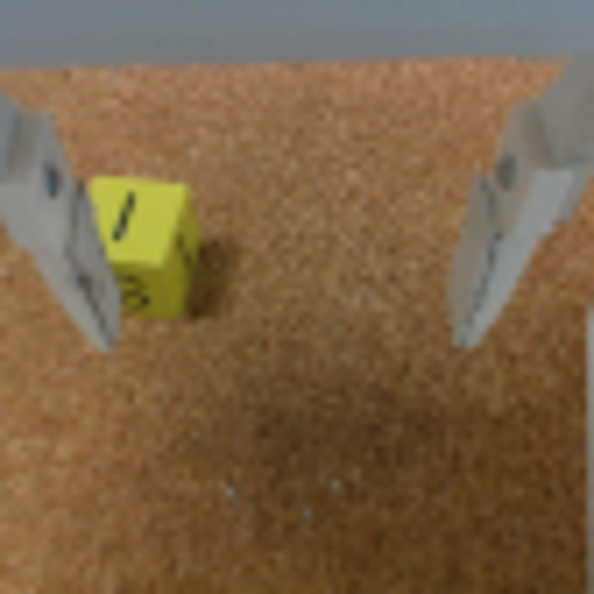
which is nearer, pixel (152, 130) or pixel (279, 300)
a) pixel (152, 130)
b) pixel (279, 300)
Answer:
b
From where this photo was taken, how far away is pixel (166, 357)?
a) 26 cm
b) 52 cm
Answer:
a
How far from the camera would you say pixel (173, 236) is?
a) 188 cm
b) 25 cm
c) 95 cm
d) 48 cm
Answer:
b
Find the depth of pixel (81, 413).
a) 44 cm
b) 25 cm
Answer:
b
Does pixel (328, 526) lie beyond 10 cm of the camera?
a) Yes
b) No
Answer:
a
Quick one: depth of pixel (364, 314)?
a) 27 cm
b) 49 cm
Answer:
a
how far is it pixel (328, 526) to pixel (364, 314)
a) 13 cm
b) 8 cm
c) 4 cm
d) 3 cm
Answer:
b
